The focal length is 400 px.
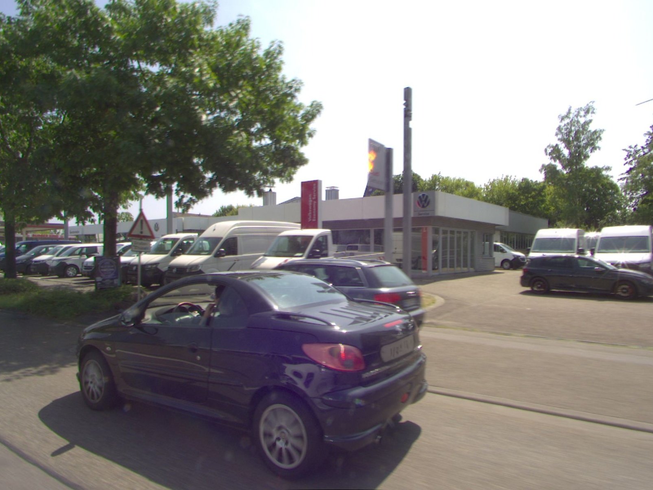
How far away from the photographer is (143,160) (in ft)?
27.6

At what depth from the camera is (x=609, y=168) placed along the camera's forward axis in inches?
1810

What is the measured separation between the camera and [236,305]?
4.62 m

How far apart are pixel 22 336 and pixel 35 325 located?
1.48 meters

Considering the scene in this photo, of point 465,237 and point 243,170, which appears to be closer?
point 243,170

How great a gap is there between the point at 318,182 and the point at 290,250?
448cm

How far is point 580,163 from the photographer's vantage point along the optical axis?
48376 millimetres

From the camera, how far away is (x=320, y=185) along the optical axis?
17981 mm

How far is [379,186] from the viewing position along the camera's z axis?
10.9 m

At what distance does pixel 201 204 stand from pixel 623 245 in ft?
57.3

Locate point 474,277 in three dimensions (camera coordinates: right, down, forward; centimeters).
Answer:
(803, 167, 2160)

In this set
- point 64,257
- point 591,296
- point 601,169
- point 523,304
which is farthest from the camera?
point 601,169

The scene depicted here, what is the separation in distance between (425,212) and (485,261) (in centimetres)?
839

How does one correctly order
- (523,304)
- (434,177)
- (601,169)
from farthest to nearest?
(434,177)
(601,169)
(523,304)

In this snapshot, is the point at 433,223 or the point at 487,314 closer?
the point at 487,314

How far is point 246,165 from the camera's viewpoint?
935 cm

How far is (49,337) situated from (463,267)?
20447 mm

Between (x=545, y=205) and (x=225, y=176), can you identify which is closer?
(x=225, y=176)

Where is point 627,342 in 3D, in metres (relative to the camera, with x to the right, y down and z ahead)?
(5.68, 1.77, 7.46)

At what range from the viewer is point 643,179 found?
4037 centimetres

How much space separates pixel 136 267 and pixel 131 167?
9.39m

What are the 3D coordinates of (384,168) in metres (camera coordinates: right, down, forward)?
(1.61, -2.05, 11.15)

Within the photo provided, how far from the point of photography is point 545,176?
52525mm
